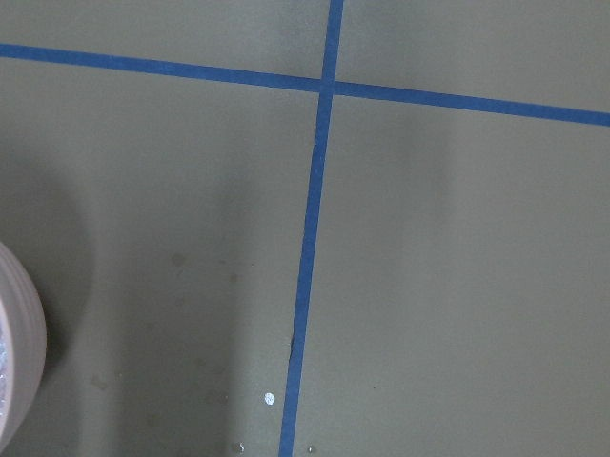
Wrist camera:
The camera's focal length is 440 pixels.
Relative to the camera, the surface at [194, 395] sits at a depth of 0.325 meters.
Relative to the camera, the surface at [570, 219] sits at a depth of 0.334 meters.
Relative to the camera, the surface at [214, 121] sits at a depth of 0.329 meters.
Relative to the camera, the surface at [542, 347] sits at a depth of 0.333 meters.
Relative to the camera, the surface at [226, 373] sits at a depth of 0.326 meters.
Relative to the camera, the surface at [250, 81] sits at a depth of 0.330 meters.
